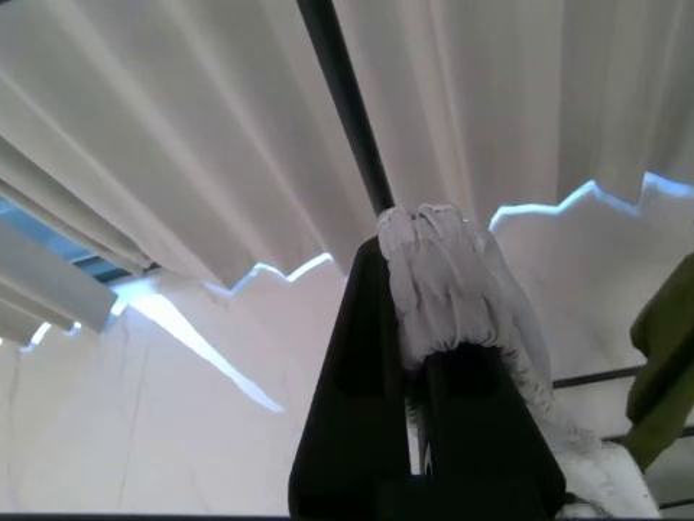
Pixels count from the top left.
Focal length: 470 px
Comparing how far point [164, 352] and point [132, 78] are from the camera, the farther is point [164, 352].
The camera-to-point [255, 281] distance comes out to 1.5 metres.
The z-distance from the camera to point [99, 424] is 1.4 metres.
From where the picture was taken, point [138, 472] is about 1.3 metres away.
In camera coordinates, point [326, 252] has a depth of 1.5 metres.
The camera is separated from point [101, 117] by 1.0 metres.
